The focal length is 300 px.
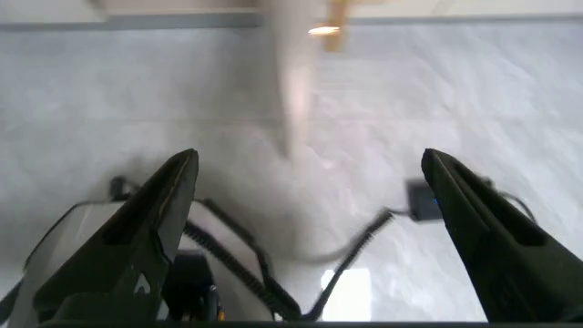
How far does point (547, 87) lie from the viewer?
796 millimetres

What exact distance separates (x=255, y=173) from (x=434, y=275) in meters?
0.529

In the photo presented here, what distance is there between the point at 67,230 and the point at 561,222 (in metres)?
1.094

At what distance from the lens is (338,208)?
30.56 inches

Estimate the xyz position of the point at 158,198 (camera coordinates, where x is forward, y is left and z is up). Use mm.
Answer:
(93, 41, -11)

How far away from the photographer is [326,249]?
77.0 centimetres

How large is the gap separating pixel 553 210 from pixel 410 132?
0.396m

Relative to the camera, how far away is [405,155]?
79.7 centimetres

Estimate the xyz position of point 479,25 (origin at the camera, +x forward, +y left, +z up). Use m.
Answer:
(0.794, -0.513, 0.374)

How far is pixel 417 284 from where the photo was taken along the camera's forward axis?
750mm

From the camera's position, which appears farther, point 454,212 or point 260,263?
point 260,263

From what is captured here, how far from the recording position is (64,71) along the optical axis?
82.8 centimetres

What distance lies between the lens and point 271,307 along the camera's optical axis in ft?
1.645

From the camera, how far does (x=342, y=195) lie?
30.75 inches

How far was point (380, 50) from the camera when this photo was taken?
0.817 m

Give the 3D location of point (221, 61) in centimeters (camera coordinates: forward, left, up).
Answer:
(82.5, 18.9, 28.3)

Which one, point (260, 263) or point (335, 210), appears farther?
point (335, 210)

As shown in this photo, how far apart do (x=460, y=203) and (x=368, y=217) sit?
0.711 metres

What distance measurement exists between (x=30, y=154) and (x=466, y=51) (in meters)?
1.242

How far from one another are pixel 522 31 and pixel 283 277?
919mm

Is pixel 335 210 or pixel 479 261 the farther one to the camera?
pixel 335 210

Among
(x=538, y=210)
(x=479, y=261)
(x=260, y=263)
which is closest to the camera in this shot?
(x=479, y=261)

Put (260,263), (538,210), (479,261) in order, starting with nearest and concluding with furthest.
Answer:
(479,261) < (260,263) < (538,210)
